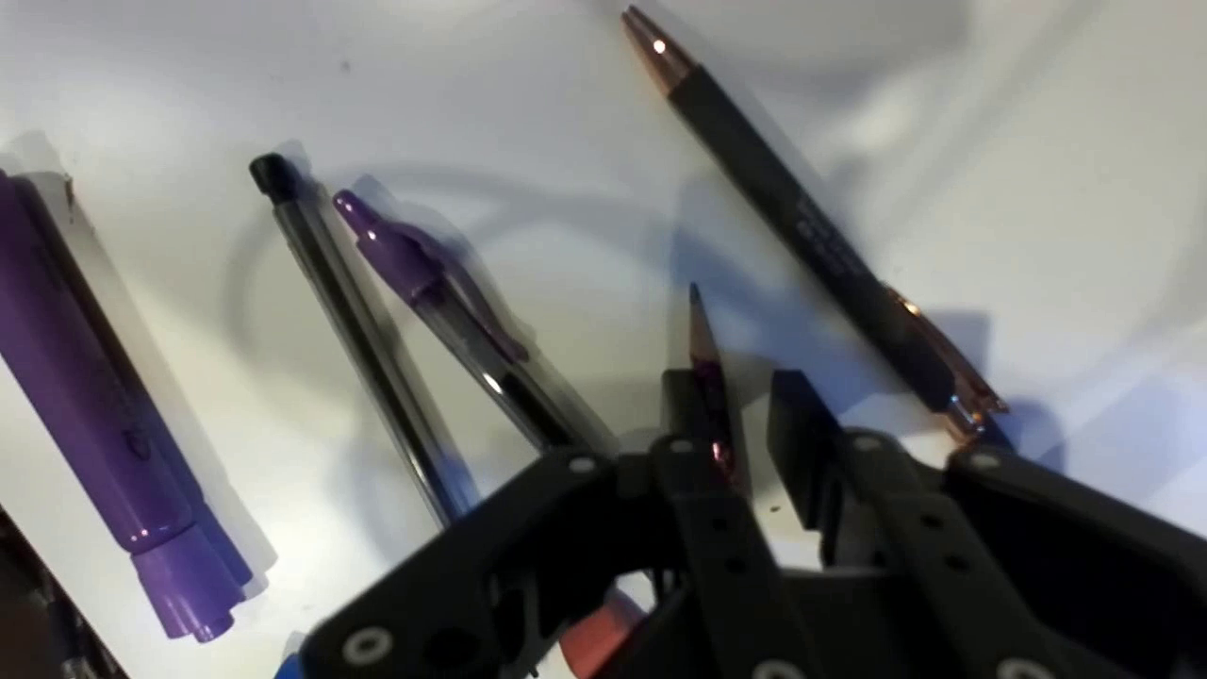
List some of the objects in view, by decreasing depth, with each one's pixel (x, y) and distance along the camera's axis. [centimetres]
- black pen: [947, 384], 16.7 cm
- black pen: [313, 247], 16.0 cm
- purple pen: [414, 264], 15.9 cm
- purple highlighter: [49, 342], 15.6 cm

